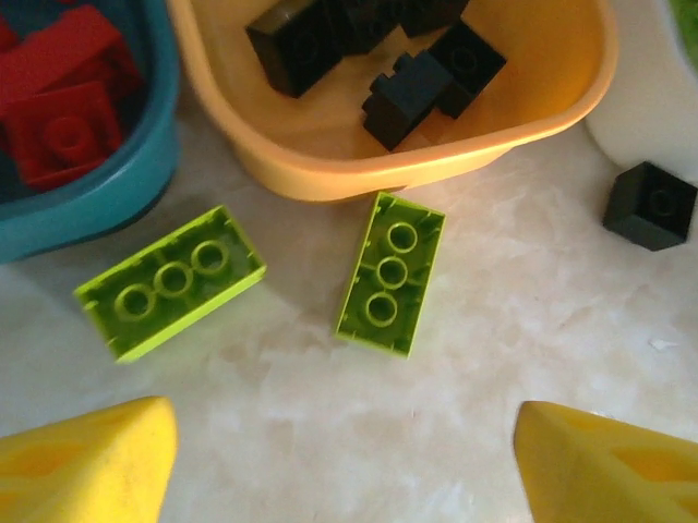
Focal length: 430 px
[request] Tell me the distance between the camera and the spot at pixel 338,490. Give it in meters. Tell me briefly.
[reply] Looks like 0.176 m.
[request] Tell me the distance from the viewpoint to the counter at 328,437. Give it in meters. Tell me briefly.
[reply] I'd say 0.180 m.
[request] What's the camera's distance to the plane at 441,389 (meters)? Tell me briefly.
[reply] No plane in view, so I can't say.
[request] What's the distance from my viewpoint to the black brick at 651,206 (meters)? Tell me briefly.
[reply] 0.202 m from the camera.
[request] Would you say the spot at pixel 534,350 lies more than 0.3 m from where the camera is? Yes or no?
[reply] No.
